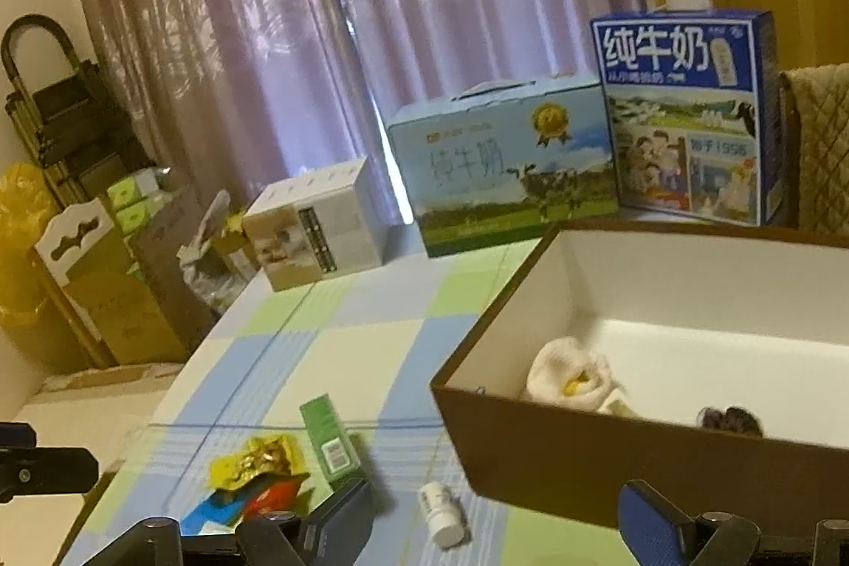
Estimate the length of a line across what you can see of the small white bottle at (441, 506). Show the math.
Actual size ≈ 5.4 cm
Edges: (434, 481), (454, 548)
Size in pixels = sqrt((454 - 434)^2 + (548 - 481)^2) = 70 px
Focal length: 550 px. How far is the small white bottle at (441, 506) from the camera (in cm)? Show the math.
Depth = focal length * actual size / size in pixels = 550 * 5.4 / 70 = 42.4 cm
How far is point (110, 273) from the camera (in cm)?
113.9
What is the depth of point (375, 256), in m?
0.77
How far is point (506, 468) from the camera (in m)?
0.39
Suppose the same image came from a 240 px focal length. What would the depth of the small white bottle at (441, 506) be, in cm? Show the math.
Depth = focal length * actual size / size in pixels = 240 * 5.4 / 70 = 18.5 cm
